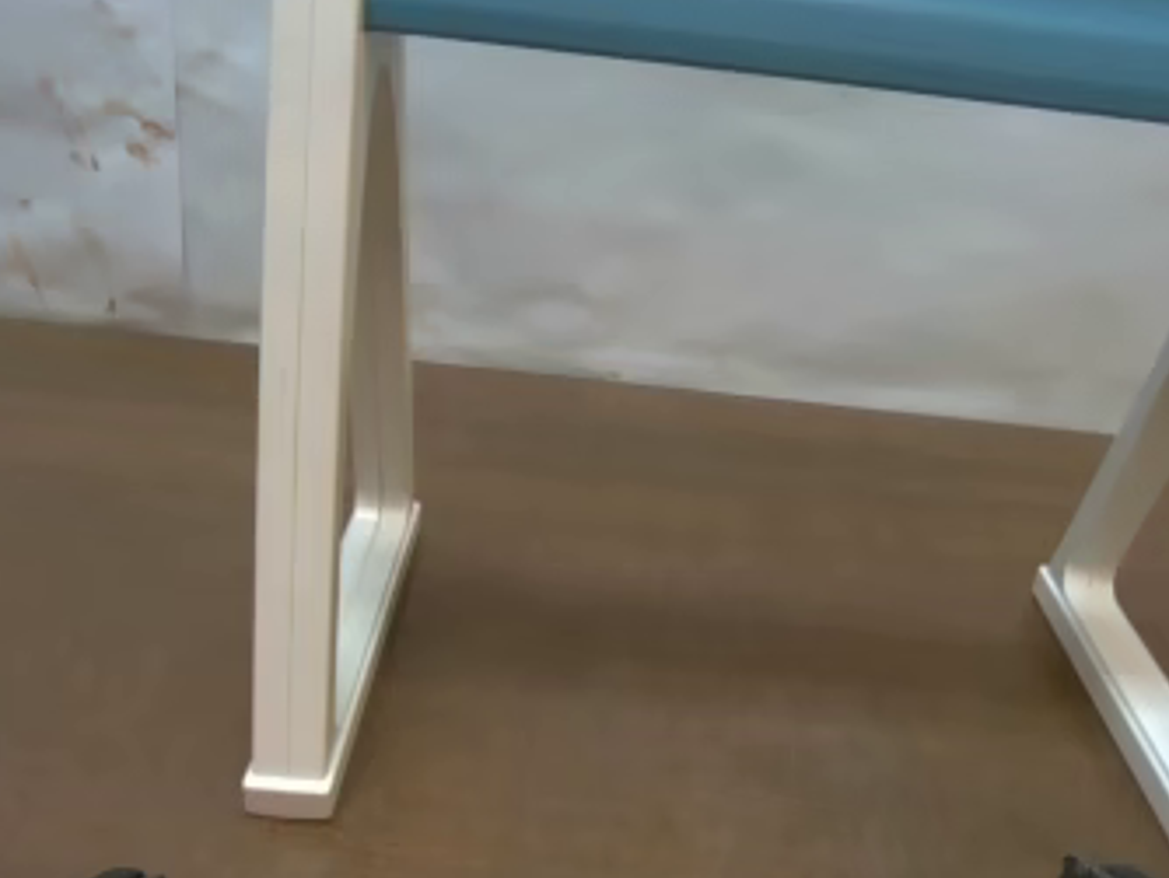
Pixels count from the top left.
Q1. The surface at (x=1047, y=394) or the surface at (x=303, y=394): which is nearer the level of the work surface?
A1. surface at (x=1047, y=394)

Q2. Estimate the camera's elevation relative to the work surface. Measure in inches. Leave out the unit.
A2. 10.0

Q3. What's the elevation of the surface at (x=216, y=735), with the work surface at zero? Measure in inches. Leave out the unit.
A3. 0.0

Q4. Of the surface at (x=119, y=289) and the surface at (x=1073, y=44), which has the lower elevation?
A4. surface at (x=119, y=289)

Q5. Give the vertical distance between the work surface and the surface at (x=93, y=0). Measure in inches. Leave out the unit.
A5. 6.4

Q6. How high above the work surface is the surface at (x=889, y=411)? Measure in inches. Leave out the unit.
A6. 0.0

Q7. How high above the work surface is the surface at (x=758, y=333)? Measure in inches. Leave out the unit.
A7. 1.3

